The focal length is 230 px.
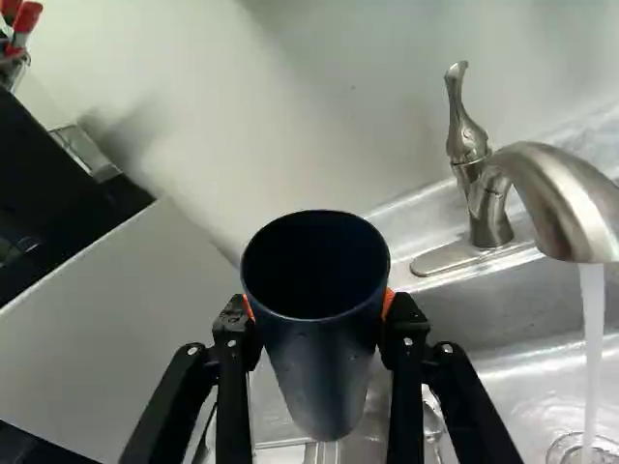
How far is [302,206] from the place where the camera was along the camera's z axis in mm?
492

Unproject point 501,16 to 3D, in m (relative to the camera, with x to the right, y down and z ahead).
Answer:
(0.246, -0.302, 0.299)

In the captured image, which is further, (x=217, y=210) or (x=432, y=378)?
(x=217, y=210)

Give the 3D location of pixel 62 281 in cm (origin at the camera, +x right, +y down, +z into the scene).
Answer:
(-30.5, 4.9, 26.7)

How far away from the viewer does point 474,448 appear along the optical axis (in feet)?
0.273

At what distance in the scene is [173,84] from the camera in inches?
15.45

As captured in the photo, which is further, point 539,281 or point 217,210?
point 217,210

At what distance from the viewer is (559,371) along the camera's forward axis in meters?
0.361

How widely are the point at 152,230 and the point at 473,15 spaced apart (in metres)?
0.574

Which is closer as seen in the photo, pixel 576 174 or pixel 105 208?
pixel 576 174

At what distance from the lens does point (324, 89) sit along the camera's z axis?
1.222 feet

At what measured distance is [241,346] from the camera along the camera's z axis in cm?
12.0

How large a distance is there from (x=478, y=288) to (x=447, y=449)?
266 mm

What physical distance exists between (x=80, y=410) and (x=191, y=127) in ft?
1.438

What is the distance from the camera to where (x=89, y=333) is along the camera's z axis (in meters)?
0.273

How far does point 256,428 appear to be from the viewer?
1.059 feet

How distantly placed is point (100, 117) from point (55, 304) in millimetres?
378
